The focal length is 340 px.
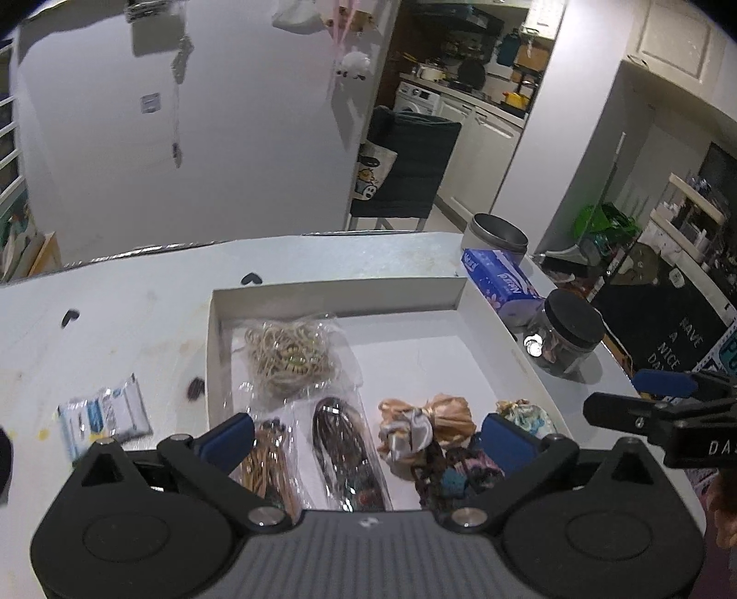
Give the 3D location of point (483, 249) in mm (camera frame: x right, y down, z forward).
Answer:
(175, -132, 487)

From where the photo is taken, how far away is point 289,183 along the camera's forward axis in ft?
3.348

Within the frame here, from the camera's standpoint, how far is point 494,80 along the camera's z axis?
2.019 metres

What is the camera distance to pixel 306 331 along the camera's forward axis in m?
0.340

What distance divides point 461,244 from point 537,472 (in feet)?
1.823

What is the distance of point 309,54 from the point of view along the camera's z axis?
709mm

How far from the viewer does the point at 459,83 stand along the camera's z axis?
2.009 meters

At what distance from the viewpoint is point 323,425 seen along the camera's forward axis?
0.955ft

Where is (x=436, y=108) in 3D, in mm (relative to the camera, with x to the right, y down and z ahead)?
(506, -1683, 2094)

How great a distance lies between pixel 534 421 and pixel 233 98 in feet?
3.363

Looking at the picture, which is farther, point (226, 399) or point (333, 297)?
point (333, 297)

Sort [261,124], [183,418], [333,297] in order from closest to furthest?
[183,418], [333,297], [261,124]

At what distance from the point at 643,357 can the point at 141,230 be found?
2.063 metres

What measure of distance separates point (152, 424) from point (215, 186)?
0.901 meters

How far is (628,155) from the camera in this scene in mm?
1257

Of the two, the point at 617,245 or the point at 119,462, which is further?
the point at 617,245

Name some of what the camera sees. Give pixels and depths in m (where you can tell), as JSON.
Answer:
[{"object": "shallow white box", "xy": [341, 290], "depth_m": 0.383}, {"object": "black-lidded glass jar", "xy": [564, 338]}, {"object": "pale blue floral scrunchie", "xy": [523, 412], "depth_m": 0.308}, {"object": "peach satin scrunchie", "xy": [428, 421], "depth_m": 0.288}, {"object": "small sachet", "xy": [103, 414], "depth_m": 0.250}, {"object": "dark crocheted scrunchie", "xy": [453, 477], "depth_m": 0.244}]

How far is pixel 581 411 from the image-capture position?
38.2cm
